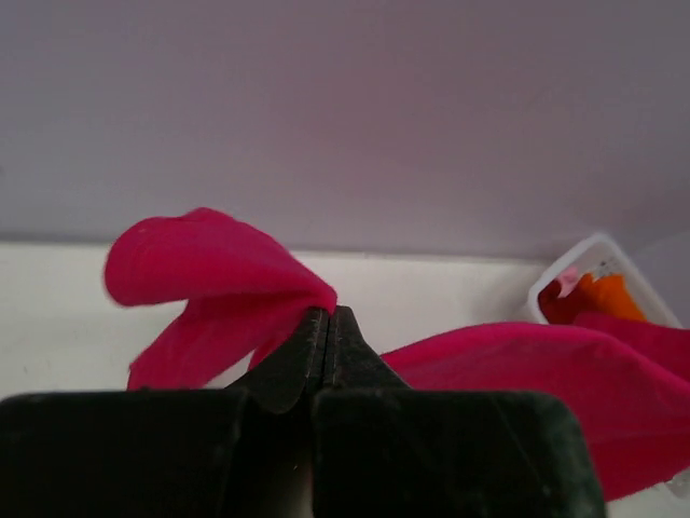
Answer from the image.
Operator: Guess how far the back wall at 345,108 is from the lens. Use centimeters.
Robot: Approximately 34.9 centimeters.
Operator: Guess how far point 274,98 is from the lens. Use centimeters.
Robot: 32.8 centimeters, roughly.
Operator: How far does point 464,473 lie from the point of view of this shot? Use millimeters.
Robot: 30 millimeters.
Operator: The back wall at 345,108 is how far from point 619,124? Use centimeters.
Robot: They're about 28.4 centimeters apart.
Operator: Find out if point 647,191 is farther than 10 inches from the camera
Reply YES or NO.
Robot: YES
